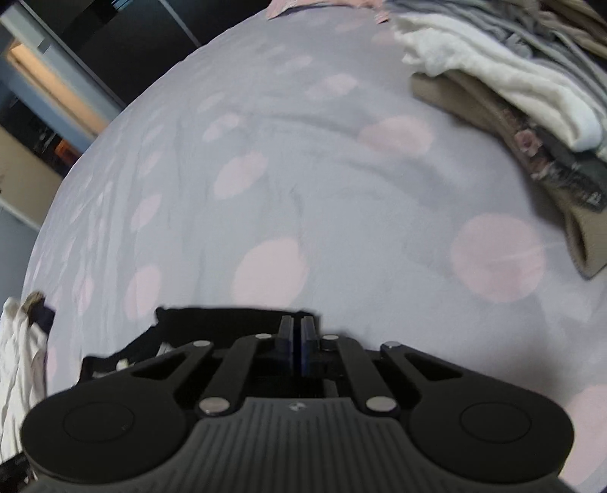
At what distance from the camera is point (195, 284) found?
26.5 centimetres

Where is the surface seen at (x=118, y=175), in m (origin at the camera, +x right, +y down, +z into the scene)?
(-0.418, -0.185, 0.543)

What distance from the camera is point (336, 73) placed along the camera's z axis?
0.345 meters

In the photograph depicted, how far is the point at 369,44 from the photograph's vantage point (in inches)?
14.11

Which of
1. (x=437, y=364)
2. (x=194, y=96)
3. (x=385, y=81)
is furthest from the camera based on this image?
(x=194, y=96)

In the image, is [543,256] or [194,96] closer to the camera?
[543,256]

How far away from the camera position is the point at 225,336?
0.212 meters

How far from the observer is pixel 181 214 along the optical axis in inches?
13.12

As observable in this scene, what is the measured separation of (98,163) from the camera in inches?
28.91

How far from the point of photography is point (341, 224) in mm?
226

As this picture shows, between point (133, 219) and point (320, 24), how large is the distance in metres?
0.583

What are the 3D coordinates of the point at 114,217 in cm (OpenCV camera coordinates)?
(-33.9, -7.0, 43.9)

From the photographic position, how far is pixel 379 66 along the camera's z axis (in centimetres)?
31.5

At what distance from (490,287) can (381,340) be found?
8.1 cm

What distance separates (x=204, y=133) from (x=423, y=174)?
14.04 inches

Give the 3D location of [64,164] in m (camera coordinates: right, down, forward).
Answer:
(-3.112, -1.212, 2.653)

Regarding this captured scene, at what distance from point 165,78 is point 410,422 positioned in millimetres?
1277

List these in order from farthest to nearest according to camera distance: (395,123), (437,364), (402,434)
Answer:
(395,123) > (437,364) > (402,434)

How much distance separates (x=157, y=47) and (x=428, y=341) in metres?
2.314

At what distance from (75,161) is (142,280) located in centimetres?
383.1

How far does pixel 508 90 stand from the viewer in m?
0.122

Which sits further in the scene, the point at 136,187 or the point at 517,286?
the point at 136,187

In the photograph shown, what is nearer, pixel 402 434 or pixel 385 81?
pixel 402 434
